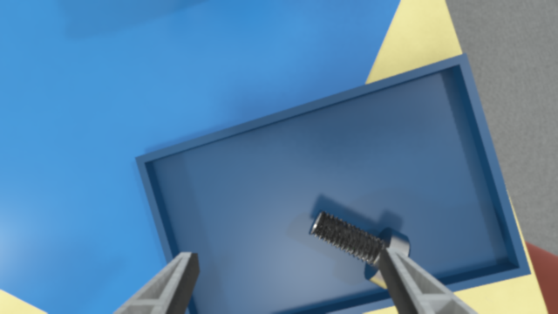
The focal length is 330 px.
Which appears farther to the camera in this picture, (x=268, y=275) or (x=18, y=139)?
(x=18, y=139)

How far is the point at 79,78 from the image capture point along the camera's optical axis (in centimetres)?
26.6

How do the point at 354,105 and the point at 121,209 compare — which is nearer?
the point at 354,105

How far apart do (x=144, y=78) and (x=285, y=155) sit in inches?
4.96

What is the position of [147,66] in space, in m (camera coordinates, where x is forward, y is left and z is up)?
(0.259, 0.102, 0.070)

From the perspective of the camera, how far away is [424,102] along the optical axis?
0.234 metres

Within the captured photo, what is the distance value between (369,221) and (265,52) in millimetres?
146

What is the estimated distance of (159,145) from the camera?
260 mm

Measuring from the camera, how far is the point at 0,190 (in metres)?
0.278

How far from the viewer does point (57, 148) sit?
0.270 m

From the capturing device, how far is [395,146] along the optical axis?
0.237 m

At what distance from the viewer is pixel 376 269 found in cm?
21.1

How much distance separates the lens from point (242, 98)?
0.825ft

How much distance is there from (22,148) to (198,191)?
0.507ft

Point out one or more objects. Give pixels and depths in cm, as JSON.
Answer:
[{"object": "bolt", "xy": [359, 242], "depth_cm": 21.8}, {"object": "tray", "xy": [346, 171], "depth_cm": 24.2}]

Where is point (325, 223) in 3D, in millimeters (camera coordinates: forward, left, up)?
(219, -31, -44)

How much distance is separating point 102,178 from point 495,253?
29.9 centimetres
